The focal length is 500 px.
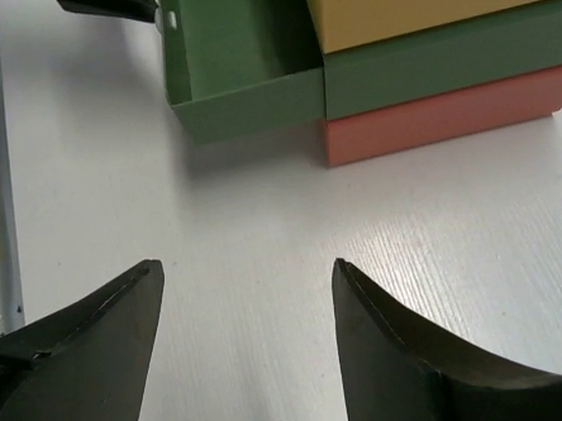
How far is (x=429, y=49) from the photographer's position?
29.7cm

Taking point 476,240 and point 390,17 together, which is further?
point 476,240

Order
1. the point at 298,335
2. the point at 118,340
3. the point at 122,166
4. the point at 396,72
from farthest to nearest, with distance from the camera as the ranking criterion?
the point at 122,166 > the point at 298,335 > the point at 396,72 > the point at 118,340

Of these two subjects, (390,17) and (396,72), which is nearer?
(390,17)

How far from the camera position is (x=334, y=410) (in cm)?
35.8

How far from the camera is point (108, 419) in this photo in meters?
0.10

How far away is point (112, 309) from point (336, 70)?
0.761 ft

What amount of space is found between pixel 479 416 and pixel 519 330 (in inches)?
14.07

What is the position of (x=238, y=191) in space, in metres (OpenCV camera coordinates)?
(-0.037, -0.016, 0.430)

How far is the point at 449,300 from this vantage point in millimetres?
379

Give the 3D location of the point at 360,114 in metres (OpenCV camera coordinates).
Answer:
(0.056, -0.068, 0.355)

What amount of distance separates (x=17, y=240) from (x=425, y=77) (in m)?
0.37

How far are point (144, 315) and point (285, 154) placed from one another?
319 mm

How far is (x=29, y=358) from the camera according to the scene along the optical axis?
0.246ft

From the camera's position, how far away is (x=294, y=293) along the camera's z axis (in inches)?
15.44

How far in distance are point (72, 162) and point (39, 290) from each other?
12.2cm

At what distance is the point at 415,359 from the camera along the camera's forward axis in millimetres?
79

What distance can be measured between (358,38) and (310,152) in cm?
17.3

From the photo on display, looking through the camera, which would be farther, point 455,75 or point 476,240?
point 476,240

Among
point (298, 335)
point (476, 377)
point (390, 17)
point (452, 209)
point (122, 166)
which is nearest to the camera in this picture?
point (476, 377)

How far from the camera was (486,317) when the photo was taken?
372 millimetres

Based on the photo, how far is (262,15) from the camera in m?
0.39

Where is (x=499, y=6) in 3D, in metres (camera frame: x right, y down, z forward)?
(0.120, -0.112, 0.276)
